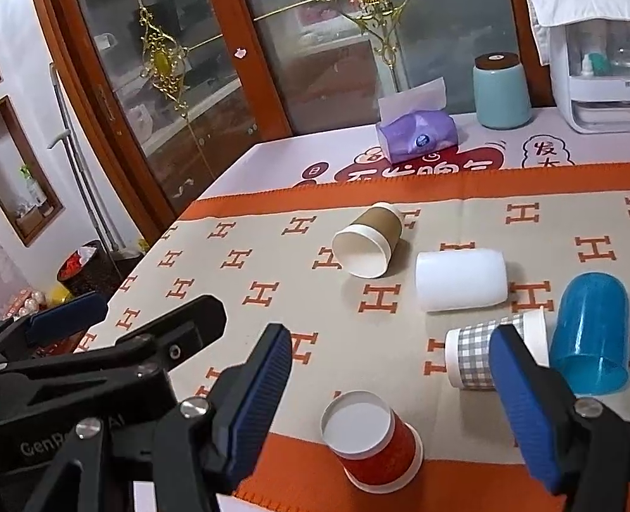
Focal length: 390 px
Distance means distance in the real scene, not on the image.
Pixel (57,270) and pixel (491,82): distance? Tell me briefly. distance from pixel (57,270) to pixel (491,82) is roughly 1.772 metres
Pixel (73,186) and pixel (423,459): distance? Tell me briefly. distance from pixel (73,186) to pixel (423,459) is roughly 1.740 metres
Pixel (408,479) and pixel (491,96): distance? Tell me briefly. distance from pixel (408,479) to pixel (491,96) is roughly 0.647 metres
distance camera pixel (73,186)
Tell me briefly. The distance from the camera to pixel (73,186) is 1.476 metres.
